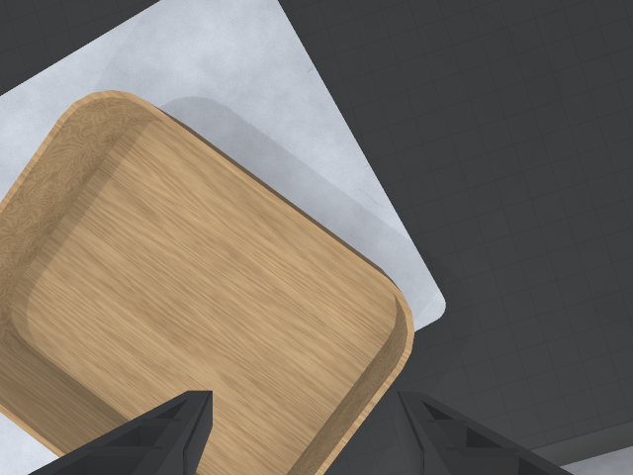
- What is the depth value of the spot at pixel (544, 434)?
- roughly 15.9 inches
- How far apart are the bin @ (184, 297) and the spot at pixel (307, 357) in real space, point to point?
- roughly 3.8 inches
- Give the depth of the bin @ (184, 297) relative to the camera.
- roughly 16.2 inches
